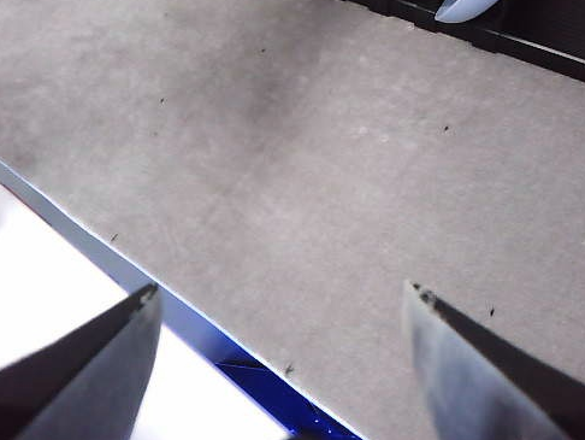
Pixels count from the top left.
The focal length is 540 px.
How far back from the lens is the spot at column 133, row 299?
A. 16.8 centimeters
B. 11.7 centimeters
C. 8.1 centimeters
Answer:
B.
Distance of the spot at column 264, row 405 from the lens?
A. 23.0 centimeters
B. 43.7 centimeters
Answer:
B.
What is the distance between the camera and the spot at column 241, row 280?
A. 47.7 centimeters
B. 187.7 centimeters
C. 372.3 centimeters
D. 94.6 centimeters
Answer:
A.
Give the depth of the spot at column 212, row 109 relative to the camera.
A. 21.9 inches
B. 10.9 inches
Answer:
A.
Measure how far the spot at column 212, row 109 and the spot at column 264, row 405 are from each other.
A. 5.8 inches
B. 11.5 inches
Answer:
B.
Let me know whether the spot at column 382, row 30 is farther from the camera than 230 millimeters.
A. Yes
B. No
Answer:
A.
